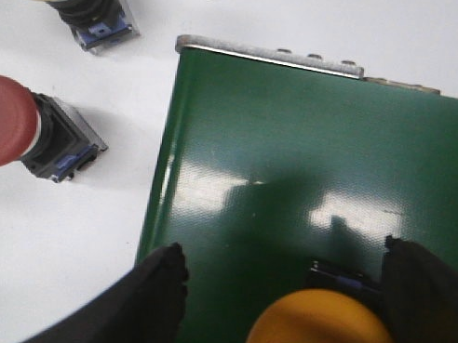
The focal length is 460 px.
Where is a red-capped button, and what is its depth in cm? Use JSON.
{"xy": [11, 119], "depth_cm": 18.4}
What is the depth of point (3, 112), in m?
0.184
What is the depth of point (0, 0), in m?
0.266
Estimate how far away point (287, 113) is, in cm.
18.9
